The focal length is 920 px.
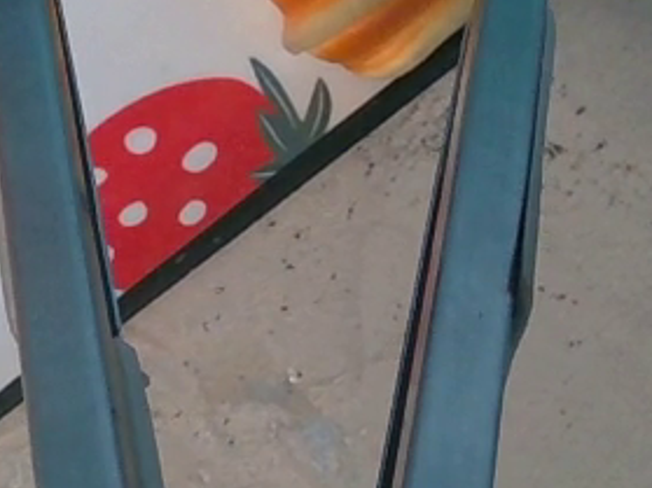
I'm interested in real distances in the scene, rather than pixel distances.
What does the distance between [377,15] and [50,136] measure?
0.413 ft

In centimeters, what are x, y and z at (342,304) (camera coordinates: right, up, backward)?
(0.4, -1.7, -25.2)

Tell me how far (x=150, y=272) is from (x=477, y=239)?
151 millimetres

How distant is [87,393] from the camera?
0.082m

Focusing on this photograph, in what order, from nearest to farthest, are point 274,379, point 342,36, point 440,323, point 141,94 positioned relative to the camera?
point 440,323 → point 342,36 → point 141,94 → point 274,379

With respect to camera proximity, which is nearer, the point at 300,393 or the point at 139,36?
the point at 139,36

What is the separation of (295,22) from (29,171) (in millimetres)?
127

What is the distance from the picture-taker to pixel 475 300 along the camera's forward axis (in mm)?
90

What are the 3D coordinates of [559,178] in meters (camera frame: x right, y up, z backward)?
(0.065, 0.018, -0.262)

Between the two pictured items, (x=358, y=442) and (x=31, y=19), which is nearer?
(x=31, y=19)

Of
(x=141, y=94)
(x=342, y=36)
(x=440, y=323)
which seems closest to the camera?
(x=440, y=323)

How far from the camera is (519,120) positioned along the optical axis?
0.314ft

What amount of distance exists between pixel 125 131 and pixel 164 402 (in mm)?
73

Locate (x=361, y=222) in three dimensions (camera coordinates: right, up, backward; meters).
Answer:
(0.009, 0.006, -0.250)

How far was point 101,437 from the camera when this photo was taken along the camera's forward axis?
80 millimetres

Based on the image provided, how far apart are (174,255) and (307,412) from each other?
0.060 m

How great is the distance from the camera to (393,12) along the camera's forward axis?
0.665 feet

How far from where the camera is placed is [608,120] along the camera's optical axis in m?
0.263

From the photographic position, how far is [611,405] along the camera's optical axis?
0.913 ft

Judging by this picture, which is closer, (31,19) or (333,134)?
(31,19)

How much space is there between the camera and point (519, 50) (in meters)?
0.098

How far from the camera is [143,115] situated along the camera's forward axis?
22.7 cm
